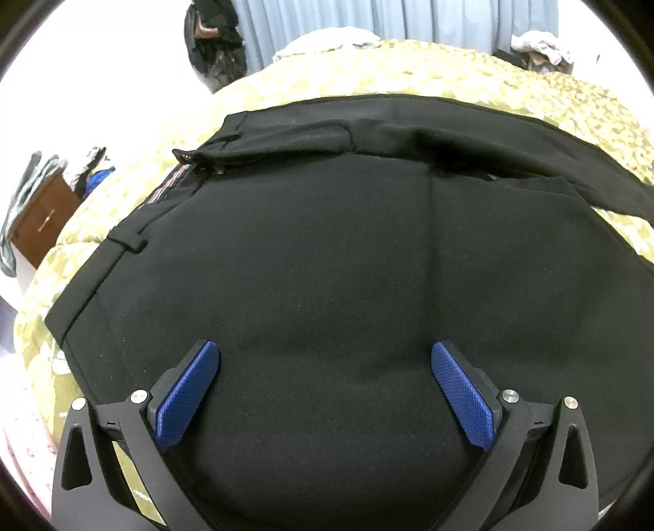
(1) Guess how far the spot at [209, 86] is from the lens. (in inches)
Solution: Looks like 70 in.
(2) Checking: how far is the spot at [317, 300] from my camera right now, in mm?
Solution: I'd say 103 mm.
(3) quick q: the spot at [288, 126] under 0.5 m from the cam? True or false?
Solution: true
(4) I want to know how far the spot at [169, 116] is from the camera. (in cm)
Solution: It's 151 cm away.
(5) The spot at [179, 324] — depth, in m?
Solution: I'd say 0.10 m.
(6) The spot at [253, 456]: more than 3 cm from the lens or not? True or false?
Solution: true
